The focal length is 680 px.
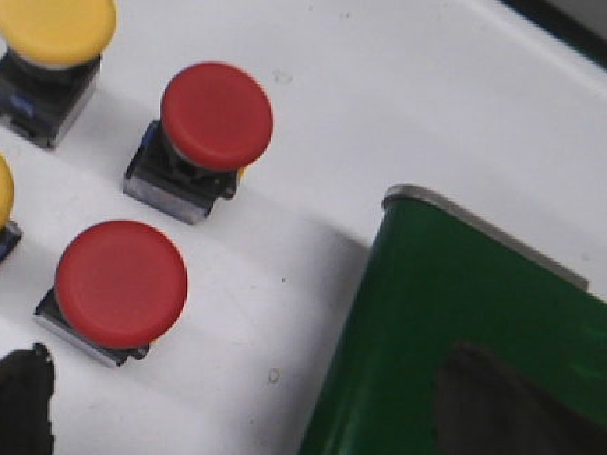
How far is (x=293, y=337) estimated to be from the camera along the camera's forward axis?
291mm

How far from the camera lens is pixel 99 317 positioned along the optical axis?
0.620 ft

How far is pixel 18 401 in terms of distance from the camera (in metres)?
0.10

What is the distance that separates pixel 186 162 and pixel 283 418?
0.12 metres

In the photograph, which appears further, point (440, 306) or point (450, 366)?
point (440, 306)

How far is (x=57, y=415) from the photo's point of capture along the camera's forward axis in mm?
246

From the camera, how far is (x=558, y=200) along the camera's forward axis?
1.211ft

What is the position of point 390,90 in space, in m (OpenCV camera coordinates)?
(0.043, -0.068, 0.345)

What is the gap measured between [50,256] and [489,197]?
21.3cm

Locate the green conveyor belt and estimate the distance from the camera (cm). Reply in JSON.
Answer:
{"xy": [395, 394], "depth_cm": 22.6}

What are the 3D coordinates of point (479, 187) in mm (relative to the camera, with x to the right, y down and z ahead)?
(87, -20, 351)

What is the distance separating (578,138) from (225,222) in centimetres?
20.9

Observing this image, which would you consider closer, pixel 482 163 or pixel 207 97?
pixel 207 97

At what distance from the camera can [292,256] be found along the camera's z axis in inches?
11.85

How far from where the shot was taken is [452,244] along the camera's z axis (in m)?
0.25

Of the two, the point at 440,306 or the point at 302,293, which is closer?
the point at 440,306

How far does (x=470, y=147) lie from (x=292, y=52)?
103mm

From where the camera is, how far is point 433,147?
1.136 feet
